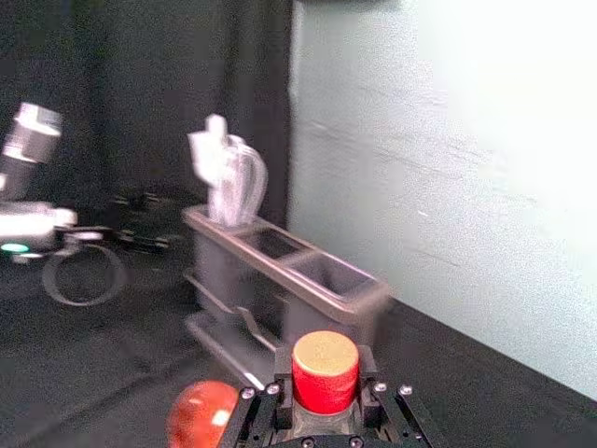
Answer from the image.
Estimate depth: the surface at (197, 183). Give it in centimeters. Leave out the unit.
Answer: 101.5
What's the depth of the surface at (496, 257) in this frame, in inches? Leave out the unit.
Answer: 29.4
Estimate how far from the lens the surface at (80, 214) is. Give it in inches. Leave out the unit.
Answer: 18.4
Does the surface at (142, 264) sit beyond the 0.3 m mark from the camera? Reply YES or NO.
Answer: YES
